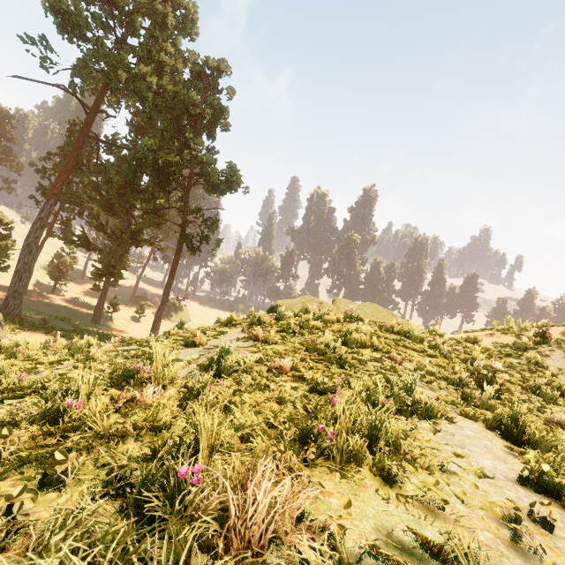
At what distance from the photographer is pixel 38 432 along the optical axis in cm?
172

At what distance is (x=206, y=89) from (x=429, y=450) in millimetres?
36317

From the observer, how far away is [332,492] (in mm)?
1558

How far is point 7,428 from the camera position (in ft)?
4.98

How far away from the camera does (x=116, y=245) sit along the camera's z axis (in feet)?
118

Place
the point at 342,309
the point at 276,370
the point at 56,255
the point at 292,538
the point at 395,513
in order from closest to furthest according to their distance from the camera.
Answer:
the point at 292,538 < the point at 395,513 < the point at 276,370 < the point at 342,309 < the point at 56,255

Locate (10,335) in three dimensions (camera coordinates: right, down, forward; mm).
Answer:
(-17172, 3312, 17812)

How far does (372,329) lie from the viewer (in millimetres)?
8789

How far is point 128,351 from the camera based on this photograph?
21.4ft

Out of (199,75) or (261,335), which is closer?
(261,335)

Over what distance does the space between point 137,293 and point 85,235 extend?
41188 millimetres

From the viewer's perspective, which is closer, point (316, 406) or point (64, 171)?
point (316, 406)

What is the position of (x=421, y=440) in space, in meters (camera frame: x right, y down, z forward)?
(1.31, 1.50, 2.67)

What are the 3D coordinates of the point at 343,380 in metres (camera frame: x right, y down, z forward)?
(0.89, 1.42, 4.12)

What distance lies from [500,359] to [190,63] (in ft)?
125

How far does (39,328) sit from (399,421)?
2932 cm

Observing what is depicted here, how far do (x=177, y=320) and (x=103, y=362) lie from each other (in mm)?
55267

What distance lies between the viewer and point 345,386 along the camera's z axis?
399 centimetres

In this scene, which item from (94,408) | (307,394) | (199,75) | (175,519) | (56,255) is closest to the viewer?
(175,519)

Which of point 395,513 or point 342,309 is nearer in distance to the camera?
point 395,513

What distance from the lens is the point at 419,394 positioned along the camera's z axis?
374cm

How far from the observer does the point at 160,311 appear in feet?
93.8

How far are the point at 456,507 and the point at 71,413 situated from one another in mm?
2536
